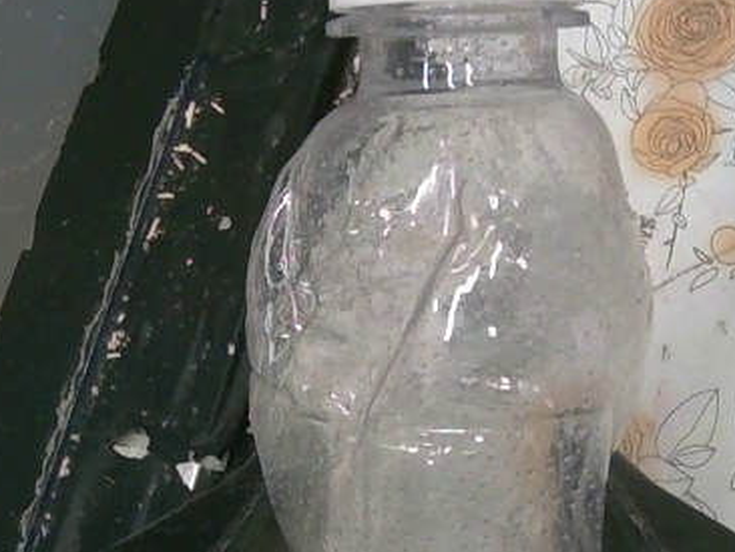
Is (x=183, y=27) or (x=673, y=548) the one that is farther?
(x=183, y=27)

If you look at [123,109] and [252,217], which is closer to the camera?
[252,217]

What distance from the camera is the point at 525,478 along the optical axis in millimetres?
86

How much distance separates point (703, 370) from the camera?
0.224 metres

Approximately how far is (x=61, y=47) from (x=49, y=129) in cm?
4.4

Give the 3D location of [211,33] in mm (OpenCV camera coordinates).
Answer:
(-66, -104, 358)

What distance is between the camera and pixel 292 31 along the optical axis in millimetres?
344

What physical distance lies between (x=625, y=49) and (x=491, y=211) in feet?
0.693

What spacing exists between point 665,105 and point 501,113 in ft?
0.629

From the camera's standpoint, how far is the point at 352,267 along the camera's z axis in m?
0.092

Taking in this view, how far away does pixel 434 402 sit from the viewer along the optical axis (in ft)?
0.282

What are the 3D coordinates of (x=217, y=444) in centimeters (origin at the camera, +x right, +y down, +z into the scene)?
(-5.4, 6.2, 29.1)

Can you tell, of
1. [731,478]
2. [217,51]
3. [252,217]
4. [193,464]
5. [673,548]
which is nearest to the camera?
[673,548]

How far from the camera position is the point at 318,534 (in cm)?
9.3

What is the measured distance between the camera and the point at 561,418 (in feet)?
0.287

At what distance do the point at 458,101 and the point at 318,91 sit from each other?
0.248 m

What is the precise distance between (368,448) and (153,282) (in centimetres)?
25.3

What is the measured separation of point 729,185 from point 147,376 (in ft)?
0.725

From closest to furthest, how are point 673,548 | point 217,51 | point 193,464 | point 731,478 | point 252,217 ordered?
point 673,548
point 731,478
point 193,464
point 252,217
point 217,51

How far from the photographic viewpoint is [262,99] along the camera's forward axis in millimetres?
337

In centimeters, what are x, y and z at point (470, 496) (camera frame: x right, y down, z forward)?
(1.1, 2.4, 8.5)

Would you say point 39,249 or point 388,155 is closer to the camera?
point 388,155

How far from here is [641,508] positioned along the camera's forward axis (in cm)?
9.4
